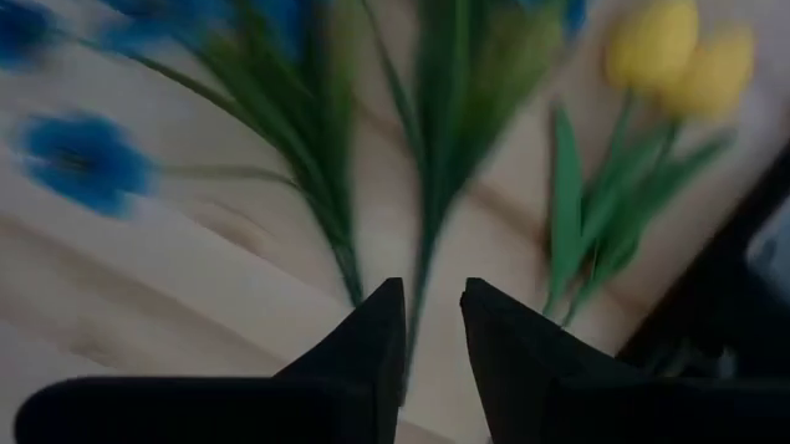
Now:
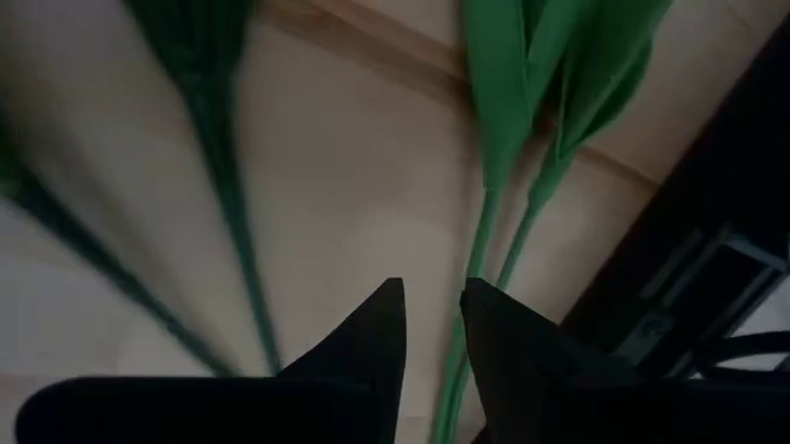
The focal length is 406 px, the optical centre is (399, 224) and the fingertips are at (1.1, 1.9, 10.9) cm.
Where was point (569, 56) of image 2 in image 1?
[601, 237]
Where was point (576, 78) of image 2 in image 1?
[602, 247]
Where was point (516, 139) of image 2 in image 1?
[569, 271]
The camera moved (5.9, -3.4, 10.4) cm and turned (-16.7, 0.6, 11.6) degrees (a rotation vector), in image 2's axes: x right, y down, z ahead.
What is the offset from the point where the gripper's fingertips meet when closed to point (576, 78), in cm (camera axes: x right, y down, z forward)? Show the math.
Same point in image 1: (602, 247)
Lens distortion: small, but the parallax is too slight for a reliable depth
Estimated depth ~ 11.8 cm
Right of the camera = (x - centre x) * depth / focal length = (576 - 399) * 11.8 / 406 = 5.1 cm
Down from the camera = (y - centre y) * depth / focal length = (78 - 224) * 11.8 / 406 = -4.2 cm
From the fingertips = (right, down, depth) - fingertips = (5.1, -4.2, 11.8) - (1.1, 1.9, 10.9) = (4.0, -6.1, 0.9) cm
Would the fingertips close on that exact spot? no
